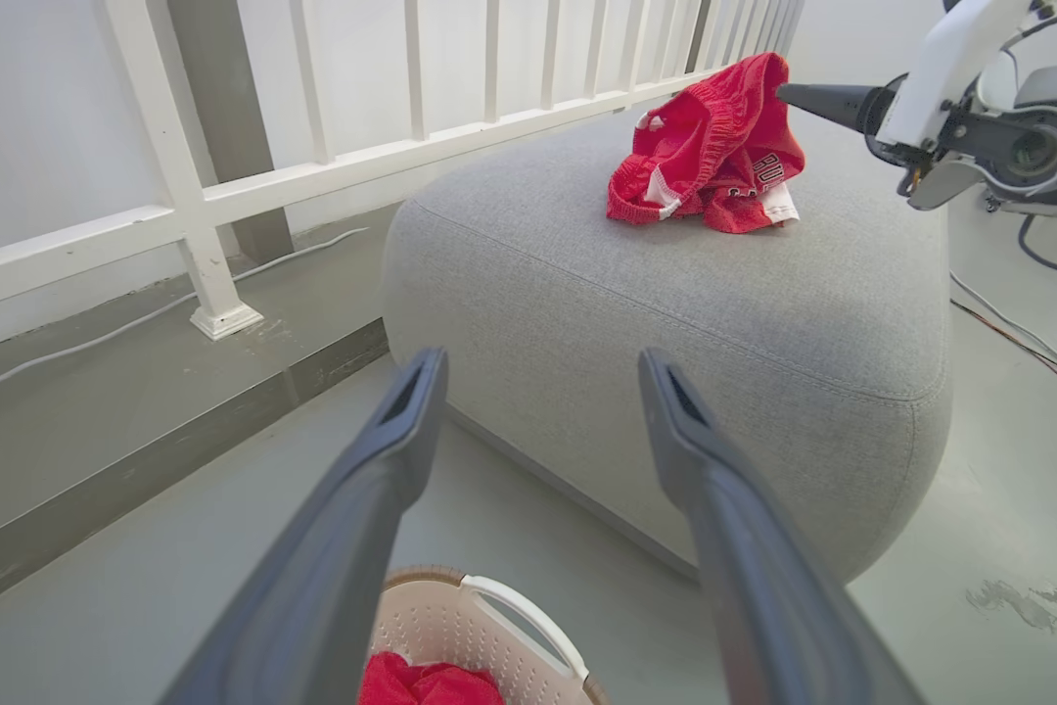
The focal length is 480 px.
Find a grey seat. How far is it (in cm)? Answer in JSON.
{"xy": [684, 295], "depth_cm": 36.5}
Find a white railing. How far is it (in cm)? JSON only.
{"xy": [186, 186], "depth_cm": 55.2}
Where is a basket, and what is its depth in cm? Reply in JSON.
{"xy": [528, 612], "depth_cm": 32.9}
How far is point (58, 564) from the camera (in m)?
0.461
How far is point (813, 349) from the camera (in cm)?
32.9
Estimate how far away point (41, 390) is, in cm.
55.0
